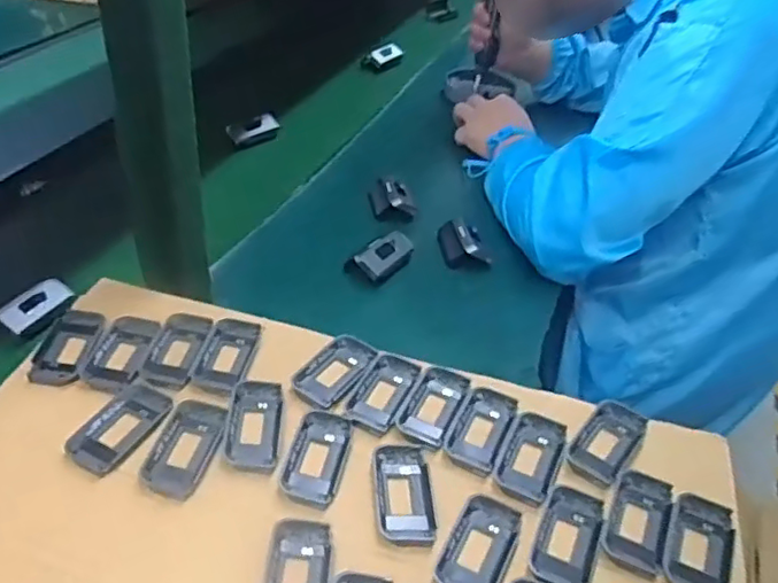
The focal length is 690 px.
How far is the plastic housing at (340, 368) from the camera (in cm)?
52.9
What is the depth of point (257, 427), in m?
0.478
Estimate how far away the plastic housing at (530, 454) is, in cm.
48.2
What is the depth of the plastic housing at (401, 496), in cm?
45.8
